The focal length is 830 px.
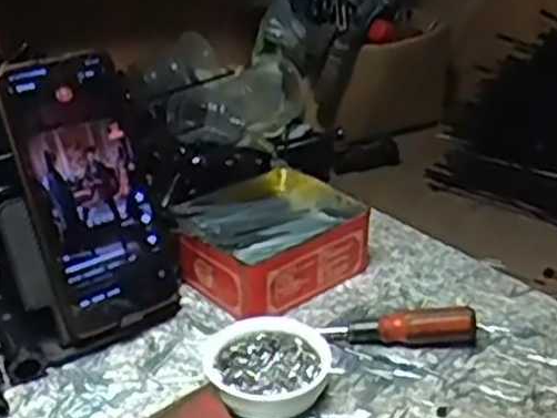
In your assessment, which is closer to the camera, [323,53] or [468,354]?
[468,354]

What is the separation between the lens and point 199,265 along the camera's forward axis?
57.9 cm

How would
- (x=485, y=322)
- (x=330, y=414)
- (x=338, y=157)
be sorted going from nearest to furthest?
(x=330, y=414)
(x=485, y=322)
(x=338, y=157)

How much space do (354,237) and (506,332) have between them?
0.411ft

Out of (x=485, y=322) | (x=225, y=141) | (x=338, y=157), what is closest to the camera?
(x=485, y=322)

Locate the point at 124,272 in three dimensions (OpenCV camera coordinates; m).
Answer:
(-0.098, 0.041, 0.534)

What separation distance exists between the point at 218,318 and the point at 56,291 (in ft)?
0.370

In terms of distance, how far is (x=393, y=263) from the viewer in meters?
0.630

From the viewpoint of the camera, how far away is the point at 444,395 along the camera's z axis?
497mm

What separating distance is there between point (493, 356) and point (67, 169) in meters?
0.293

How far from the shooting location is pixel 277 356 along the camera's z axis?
1.654 feet

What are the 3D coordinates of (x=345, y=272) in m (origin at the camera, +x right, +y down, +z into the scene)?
(0.049, 0.047, 0.609)

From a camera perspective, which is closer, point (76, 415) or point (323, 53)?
point (76, 415)

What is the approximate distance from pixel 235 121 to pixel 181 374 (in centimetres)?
34.4

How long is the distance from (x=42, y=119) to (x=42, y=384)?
161 mm

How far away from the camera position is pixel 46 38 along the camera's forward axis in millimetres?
749

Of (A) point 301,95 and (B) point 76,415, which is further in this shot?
(A) point 301,95

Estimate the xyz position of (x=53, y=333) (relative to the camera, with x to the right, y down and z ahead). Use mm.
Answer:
(-141, 78, 521)

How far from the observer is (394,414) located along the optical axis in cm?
48.0

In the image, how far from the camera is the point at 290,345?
0.507 m

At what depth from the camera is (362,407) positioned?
48.4cm

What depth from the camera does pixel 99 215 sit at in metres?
0.524

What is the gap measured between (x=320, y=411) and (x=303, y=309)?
0.108m
